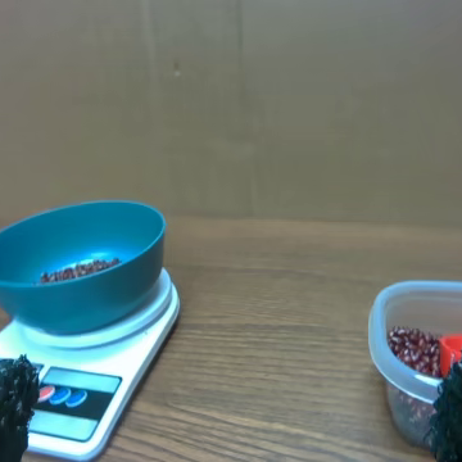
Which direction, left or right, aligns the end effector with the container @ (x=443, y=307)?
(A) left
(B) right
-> B
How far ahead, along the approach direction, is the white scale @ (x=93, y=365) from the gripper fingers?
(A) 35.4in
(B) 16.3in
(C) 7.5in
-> C
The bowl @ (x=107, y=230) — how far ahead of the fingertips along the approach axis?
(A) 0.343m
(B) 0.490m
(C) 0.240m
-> A
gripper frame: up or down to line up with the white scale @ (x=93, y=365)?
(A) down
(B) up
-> A
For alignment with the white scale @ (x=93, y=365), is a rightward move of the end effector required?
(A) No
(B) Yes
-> A
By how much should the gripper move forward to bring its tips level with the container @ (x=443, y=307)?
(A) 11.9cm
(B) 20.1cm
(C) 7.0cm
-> B
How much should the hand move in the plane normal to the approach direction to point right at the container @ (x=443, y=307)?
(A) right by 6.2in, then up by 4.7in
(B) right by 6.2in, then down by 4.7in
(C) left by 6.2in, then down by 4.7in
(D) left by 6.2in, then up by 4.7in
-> B
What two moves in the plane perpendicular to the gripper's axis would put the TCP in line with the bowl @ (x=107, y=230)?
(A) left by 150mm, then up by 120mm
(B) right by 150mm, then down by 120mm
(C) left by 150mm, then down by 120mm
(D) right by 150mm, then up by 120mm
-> C
